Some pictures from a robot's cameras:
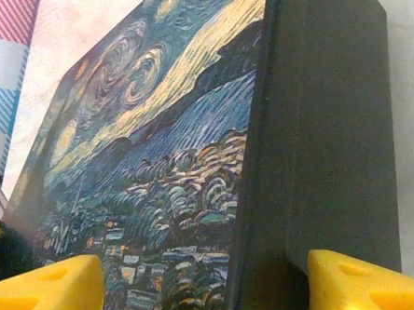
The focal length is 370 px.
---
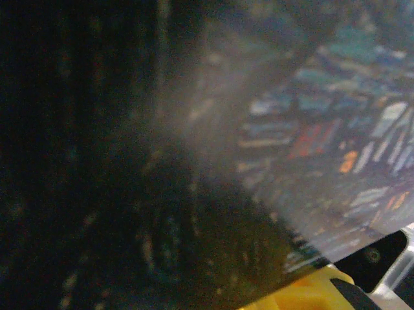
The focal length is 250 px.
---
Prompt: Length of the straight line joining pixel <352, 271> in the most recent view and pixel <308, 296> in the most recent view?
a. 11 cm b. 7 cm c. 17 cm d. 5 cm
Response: a

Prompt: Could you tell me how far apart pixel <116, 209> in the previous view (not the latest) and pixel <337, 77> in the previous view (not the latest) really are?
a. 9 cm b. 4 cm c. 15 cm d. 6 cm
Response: a

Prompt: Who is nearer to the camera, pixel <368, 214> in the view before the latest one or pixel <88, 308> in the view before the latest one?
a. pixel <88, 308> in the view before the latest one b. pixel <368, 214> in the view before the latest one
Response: a

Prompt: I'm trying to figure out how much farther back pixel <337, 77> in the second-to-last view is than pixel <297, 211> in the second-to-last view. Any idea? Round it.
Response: 3 cm

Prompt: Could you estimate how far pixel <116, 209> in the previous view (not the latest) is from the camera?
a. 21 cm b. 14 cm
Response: b

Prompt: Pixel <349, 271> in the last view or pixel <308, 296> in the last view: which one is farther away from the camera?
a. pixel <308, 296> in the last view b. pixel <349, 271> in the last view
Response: b

